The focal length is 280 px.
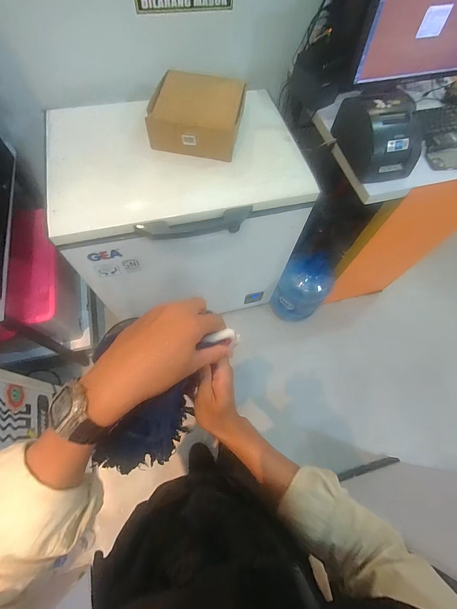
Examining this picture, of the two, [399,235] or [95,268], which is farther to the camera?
[399,235]

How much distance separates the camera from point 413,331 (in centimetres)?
145.4

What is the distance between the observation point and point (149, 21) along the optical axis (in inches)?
40.31

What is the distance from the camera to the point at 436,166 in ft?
2.924

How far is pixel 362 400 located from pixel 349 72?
1423mm

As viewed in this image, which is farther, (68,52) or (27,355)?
(27,355)

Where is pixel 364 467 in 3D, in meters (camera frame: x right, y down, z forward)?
(0.664, 0.794, 1.347)

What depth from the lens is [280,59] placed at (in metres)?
1.078

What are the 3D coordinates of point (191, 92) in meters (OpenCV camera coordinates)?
(-0.116, -0.661, 0.863)

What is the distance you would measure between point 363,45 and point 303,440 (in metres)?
1.586

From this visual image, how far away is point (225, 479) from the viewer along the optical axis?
0.521 meters

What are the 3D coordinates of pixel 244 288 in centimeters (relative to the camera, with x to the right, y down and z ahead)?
(8.4, -8.8, 149.4)

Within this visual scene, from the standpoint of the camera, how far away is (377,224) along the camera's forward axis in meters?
1.057

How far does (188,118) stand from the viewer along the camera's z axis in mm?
812

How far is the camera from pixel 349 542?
320 mm

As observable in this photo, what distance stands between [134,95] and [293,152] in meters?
0.764

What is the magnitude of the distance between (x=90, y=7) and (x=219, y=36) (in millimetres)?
454

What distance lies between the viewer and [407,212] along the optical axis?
1.518m

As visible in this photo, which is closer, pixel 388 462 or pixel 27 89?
pixel 27 89

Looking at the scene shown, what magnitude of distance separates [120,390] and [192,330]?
0.264 feet

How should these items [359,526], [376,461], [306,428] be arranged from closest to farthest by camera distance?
[359,526] < [376,461] < [306,428]

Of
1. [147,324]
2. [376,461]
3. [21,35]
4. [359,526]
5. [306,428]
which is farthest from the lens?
[306,428]

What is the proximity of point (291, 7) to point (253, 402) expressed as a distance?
1642mm
